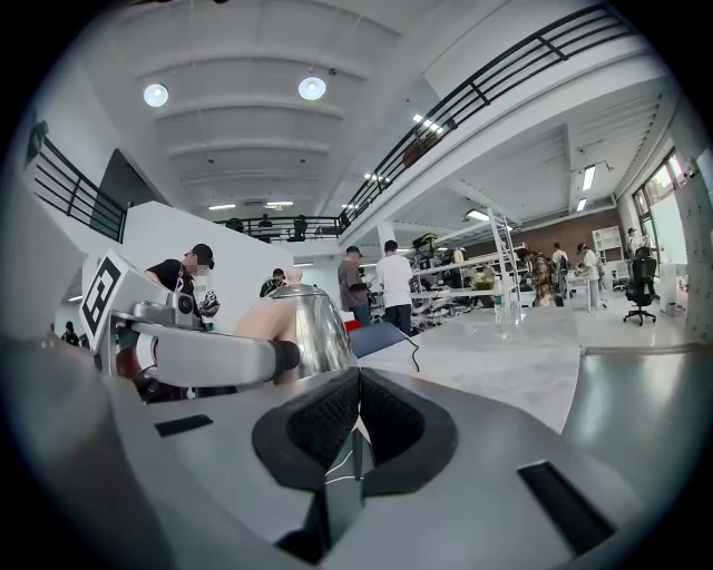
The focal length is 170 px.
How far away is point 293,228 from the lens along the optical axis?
5121 millimetres

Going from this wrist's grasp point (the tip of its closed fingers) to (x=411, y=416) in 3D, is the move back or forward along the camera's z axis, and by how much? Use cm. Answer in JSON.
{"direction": "back", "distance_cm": 4.3}

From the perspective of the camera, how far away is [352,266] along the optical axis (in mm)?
2436

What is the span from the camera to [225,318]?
2.286m

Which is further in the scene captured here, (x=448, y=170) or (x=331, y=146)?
(x=331, y=146)

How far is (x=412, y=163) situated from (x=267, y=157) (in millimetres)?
5013

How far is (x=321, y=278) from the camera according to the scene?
214.09 inches

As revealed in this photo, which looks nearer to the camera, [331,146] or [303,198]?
[331,146]

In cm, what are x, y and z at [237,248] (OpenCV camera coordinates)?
(-215.8, -63.7, 259.2)

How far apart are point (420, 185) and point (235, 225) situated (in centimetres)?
512.6

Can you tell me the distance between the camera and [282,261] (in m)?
3.191

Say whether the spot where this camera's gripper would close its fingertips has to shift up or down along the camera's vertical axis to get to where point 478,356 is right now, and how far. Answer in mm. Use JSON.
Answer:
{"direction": "down", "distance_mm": 195}

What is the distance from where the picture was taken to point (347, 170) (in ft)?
15.434

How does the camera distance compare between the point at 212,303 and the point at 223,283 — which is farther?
the point at 223,283

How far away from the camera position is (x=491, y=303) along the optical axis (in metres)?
2.655

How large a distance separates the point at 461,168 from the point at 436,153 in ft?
1.419

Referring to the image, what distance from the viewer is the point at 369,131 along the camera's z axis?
11.374ft

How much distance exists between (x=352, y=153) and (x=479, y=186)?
3412mm

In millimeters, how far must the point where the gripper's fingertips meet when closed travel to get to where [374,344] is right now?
765

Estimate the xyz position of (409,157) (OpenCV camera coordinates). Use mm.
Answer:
(925, -2339, 2600)

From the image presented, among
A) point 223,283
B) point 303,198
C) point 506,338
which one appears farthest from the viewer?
point 303,198

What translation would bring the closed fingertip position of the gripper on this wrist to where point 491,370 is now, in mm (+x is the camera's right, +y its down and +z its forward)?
(390, 195, 274)

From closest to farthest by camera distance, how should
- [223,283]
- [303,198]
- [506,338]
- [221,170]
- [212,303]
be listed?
[506,338] → [212,303] → [223,283] → [221,170] → [303,198]

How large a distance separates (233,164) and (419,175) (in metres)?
6.209

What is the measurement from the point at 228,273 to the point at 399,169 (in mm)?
3904

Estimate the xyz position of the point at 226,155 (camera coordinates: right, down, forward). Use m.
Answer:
(-4.333, -4.240, 3.836)

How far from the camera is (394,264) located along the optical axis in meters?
2.046
